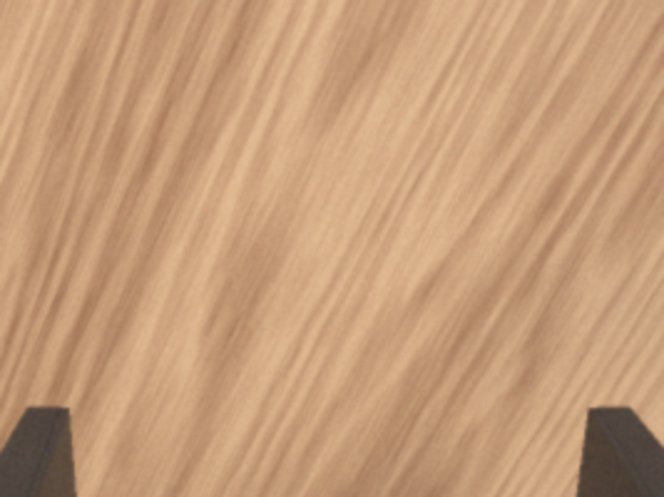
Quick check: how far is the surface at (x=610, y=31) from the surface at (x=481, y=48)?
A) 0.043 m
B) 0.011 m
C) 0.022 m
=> C
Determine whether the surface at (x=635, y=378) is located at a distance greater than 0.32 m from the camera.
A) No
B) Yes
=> A
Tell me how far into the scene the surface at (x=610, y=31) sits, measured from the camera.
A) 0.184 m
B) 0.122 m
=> A
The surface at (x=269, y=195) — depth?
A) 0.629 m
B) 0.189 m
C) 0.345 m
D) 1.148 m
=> B
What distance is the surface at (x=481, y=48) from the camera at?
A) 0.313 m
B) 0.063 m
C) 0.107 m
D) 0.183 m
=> D
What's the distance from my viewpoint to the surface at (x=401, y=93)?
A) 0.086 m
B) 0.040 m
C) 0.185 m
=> C
